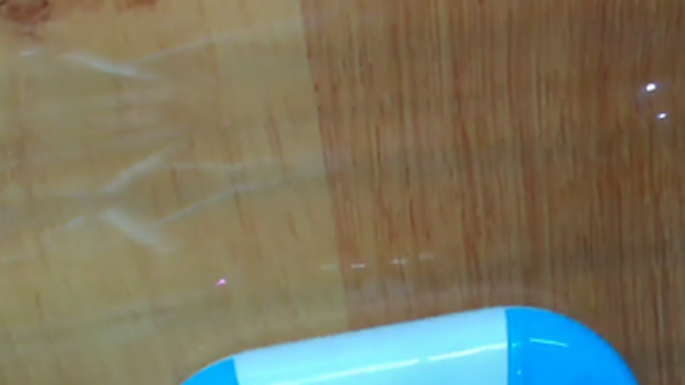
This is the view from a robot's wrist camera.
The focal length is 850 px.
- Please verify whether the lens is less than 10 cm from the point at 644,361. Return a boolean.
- False
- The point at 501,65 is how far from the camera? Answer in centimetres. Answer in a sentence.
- The camera is 27.0 cm from the point at 501,65.
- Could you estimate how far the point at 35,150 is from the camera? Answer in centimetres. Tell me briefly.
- Roughly 27.5 cm from the viewpoint.
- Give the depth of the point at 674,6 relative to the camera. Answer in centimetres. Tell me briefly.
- Roughly 26.5 cm.
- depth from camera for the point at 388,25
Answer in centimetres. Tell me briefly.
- Somewhere near 26.6 cm.
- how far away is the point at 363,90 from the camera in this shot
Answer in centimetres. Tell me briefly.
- Depth: 27.1 cm.
